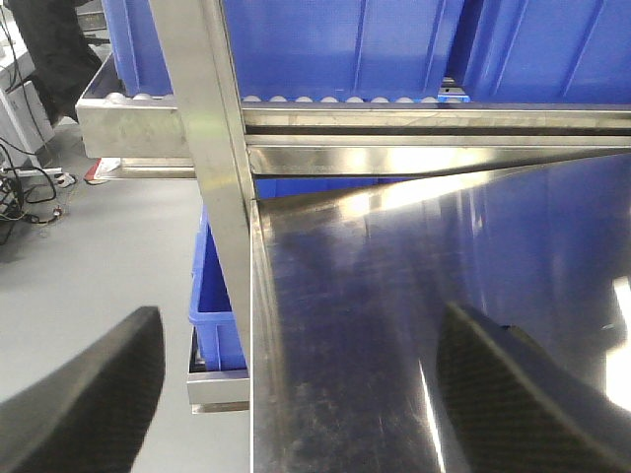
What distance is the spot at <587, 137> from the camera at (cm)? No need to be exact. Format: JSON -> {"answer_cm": 63}
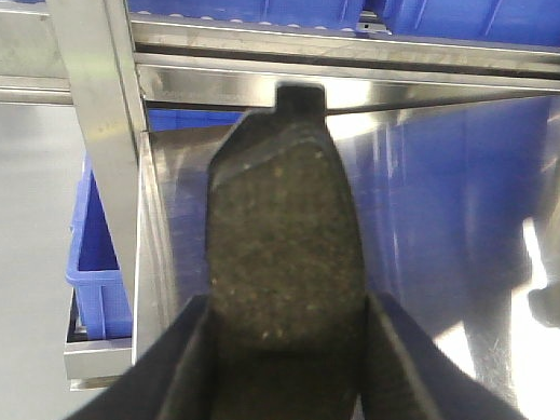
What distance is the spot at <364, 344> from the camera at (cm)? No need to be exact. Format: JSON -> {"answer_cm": 11}
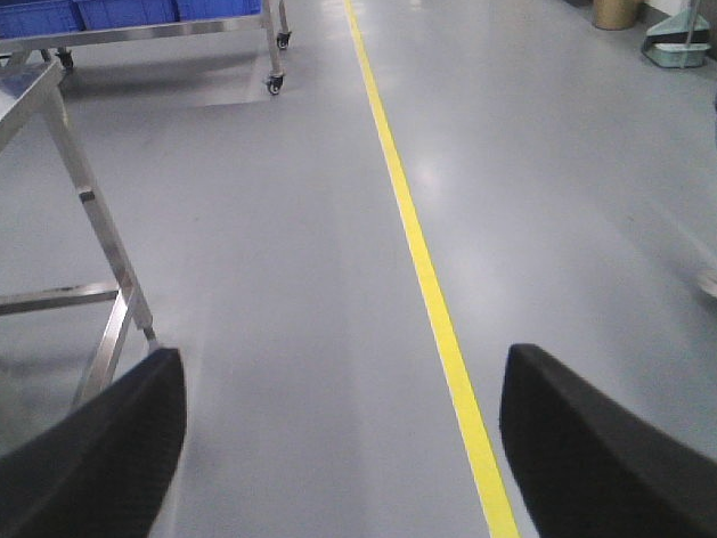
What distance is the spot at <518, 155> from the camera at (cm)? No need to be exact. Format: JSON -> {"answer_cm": 222}
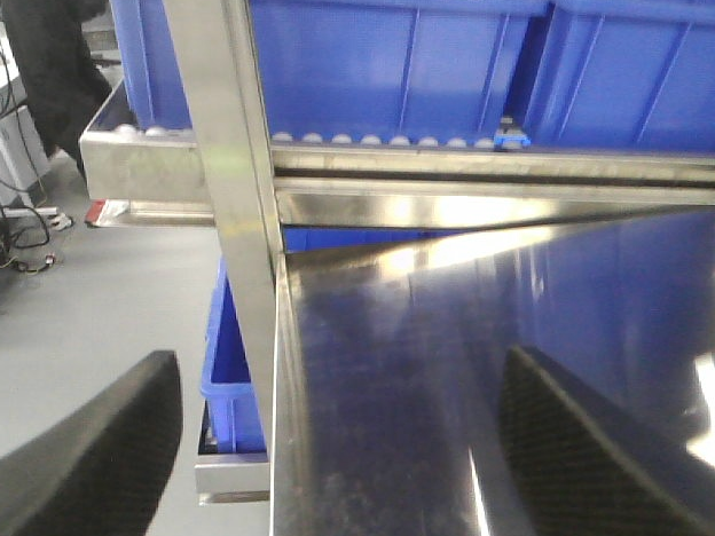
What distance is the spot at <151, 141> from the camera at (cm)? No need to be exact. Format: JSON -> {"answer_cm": 56}
